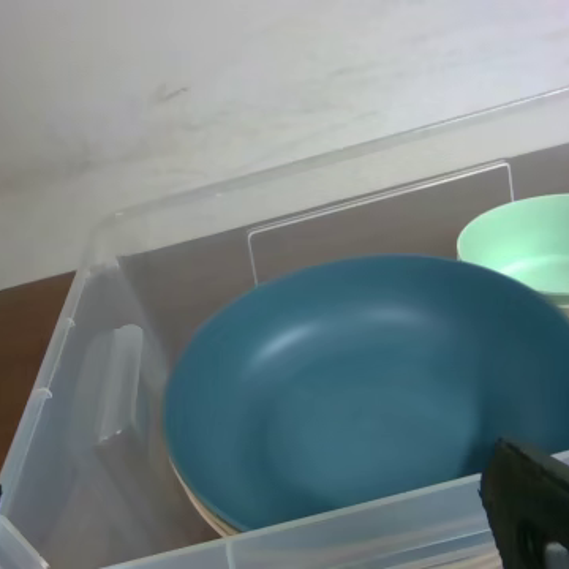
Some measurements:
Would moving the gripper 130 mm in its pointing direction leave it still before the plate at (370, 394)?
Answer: yes
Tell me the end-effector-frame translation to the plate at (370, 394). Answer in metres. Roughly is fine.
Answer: Move the gripper 0.07 m to the right, 0.11 m down and 0.17 m forward.
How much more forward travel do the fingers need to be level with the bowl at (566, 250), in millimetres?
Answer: Approx. 264 mm.
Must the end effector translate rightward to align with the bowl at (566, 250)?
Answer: yes
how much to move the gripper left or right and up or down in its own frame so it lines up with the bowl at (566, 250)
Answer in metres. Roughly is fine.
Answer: To line the gripper up with the bowl at (566, 250) in its own frame, it should move 0.23 m to the right and 0.06 m down.
